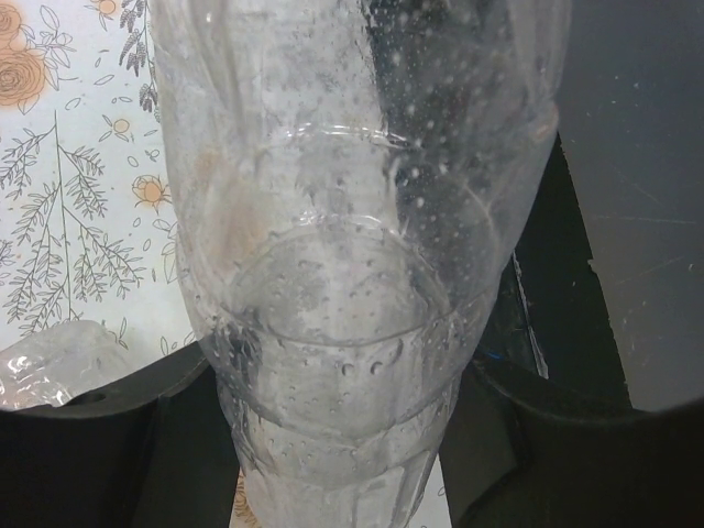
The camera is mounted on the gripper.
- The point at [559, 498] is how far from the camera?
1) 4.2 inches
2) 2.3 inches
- 2
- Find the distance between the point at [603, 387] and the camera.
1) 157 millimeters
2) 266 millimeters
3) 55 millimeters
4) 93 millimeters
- 2
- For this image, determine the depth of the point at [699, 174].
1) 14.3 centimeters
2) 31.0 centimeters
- 2
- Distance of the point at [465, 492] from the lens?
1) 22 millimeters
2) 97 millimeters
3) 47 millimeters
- 2
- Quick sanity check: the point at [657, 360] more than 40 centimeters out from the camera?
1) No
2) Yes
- 1
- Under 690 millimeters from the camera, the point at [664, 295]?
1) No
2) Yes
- 2
